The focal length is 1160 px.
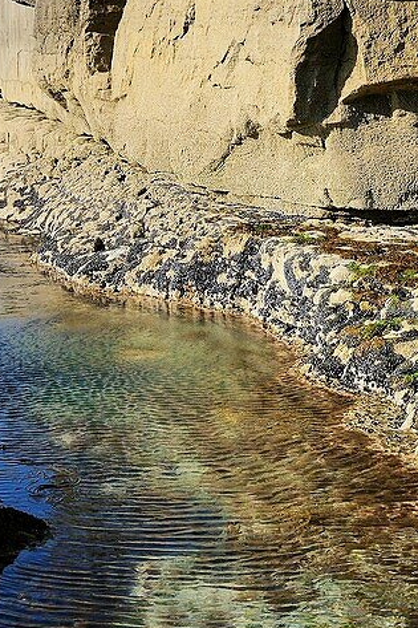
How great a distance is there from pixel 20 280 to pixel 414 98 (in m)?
5.41

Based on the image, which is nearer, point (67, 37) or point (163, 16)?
point (163, 16)

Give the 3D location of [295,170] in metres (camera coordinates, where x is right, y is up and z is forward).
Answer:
(0.97, 1.61, 12.85)

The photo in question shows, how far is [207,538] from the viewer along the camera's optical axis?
6.45 metres

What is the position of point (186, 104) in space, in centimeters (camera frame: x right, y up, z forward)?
(-29, 270, 1474)

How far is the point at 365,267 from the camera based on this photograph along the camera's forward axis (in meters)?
10.6

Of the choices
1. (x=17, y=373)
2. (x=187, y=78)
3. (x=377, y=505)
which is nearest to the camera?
(x=377, y=505)

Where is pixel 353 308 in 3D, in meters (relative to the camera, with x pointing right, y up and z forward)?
(1.26, 0.05, 10.03)

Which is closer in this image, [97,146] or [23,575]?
[23,575]

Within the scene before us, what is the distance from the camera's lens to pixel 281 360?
1003 centimetres

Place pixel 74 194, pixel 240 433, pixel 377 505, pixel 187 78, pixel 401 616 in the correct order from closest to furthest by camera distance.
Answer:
1. pixel 401 616
2. pixel 377 505
3. pixel 240 433
4. pixel 187 78
5. pixel 74 194

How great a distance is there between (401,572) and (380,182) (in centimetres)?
676

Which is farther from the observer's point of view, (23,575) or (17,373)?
(17,373)

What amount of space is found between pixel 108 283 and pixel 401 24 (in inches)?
180

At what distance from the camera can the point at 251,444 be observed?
7.98 metres

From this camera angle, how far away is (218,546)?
6.34m

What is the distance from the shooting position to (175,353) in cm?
1044

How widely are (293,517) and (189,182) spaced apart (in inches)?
333

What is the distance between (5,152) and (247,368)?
1461 centimetres

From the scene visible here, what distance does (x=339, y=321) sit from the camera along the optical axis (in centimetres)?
1003

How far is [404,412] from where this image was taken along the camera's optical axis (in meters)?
8.28

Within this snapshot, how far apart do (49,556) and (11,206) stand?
14514mm

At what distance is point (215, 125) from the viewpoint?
14.0 meters
